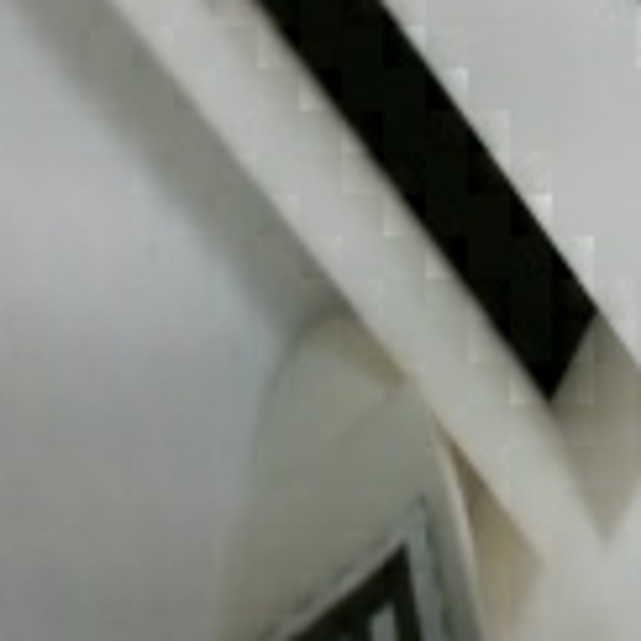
### Work out how much farther the spot at <438, 97> lies from the camera than the spot at <580, 149> does. Use a full sentence.
The spot at <438, 97> sits deeper in the scene than the spot at <580, 149>, by 1.0 inches.

### How far is the spot at <438, 97> away from the spot at <512, 591>? Use a full sentence.
The Euclidean distance from the spot at <438, 97> to the spot at <512, 591> measures 1.8 inches.

### I'd like to know the distance between the spot at <149, 123> and the spot at <480, 333>. Use a full sentence.
The distance from the spot at <149, 123> to the spot at <480, 333> is 2.1 inches.

### Give an estimate of the distance between the spot at <580, 149> and the spot at <165, 281>. Use a full sentence.
The estimated distance from the spot at <165, 281> to the spot at <580, 149> is 2.6 inches.

### What distance is the spot at <165, 438> from the camera at? Use a full sentence.
The camera depth at the spot at <165, 438> is 5.5 inches.

